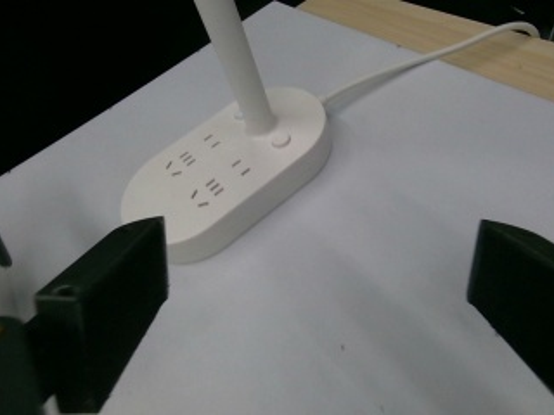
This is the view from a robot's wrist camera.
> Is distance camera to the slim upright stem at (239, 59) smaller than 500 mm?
Yes.
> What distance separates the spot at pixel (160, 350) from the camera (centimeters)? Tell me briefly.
The spot at pixel (160, 350) lies at roughly 24.6 cm from the camera.
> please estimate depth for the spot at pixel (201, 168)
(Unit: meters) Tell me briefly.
The camera is separated from the spot at pixel (201, 168) by 0.292 m.
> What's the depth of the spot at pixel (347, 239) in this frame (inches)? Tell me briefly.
The spot at pixel (347, 239) has a depth from the camera of 10.1 in.
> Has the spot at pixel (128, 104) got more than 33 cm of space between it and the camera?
Yes.
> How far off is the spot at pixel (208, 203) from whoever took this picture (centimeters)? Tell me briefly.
The range from the camera to the spot at pixel (208, 203) is 26.9 cm.
